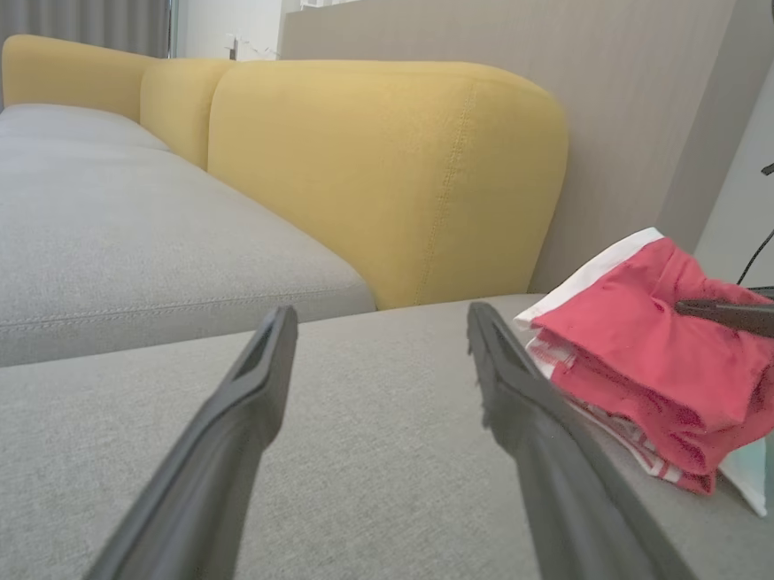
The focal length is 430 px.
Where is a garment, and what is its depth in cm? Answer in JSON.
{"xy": [683, 382], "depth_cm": 28.2}
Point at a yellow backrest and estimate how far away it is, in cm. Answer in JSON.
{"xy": [399, 153], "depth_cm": 66.2}
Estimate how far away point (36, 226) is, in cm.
53.3
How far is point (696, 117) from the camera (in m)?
0.619
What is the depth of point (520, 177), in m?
0.673
